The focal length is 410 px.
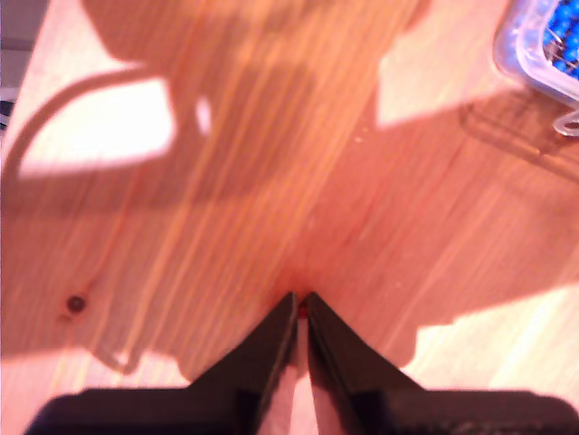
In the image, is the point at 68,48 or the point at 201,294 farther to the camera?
the point at 201,294

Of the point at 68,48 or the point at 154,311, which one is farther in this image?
the point at 154,311

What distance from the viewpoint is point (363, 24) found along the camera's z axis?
0.364 ft

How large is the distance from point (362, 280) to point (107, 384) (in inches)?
3.48

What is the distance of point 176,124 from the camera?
113 mm

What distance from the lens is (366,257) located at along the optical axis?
0.129m

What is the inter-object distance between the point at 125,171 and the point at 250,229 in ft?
0.127

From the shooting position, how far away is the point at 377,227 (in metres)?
0.127

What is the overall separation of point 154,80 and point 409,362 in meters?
0.119

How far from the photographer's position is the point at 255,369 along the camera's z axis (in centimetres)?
8.5

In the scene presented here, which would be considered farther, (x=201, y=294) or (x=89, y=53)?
(x=201, y=294)

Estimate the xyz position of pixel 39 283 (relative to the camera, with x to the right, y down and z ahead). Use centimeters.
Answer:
(-7.6, 1.9, 12.1)

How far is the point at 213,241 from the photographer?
0.123 meters

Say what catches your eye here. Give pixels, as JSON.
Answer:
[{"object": "red pin", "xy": [302, 313]}]

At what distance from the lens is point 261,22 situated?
0.356 ft

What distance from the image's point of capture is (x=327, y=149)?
0.119 m

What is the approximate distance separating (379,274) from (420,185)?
3.1cm

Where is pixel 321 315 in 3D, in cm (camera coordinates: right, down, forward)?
(0.7, 2.6, 11.1)
